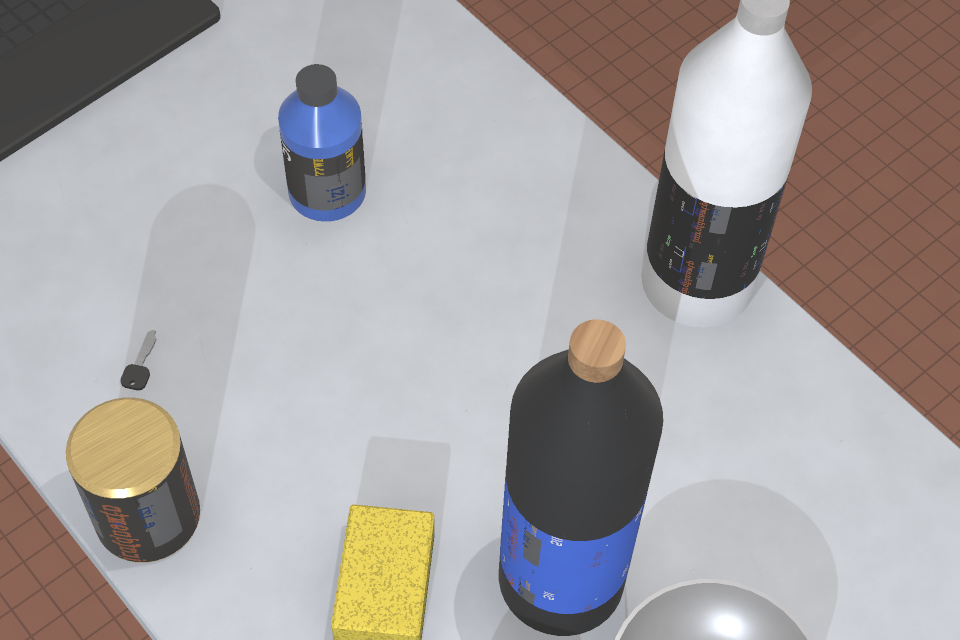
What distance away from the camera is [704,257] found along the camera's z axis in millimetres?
1152

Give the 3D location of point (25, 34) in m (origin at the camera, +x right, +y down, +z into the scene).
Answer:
(-0.384, -0.241, 1.358)

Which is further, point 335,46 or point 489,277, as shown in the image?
point 335,46

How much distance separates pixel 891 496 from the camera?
115.6cm

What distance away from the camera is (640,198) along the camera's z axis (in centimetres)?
129.5

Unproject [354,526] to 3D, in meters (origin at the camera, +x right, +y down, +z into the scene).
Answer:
(-0.086, 0.141, 1.099)

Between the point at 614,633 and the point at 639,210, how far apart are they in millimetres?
359

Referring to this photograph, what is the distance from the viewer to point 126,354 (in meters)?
1.21

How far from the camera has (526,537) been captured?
3.244ft

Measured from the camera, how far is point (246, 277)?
4.089ft

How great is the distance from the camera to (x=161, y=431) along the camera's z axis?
104.9cm

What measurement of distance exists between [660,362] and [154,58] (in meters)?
0.50

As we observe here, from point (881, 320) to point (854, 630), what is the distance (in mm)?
1161

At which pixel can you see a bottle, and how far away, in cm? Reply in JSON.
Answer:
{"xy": [576, 482], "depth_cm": 89.9}

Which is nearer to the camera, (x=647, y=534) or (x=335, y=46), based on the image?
(x=647, y=534)

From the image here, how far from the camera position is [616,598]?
108.3 centimetres

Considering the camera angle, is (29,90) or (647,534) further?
(29,90)

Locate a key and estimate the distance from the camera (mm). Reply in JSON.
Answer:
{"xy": [138, 369], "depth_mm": 1197}

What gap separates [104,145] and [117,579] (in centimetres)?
38.4
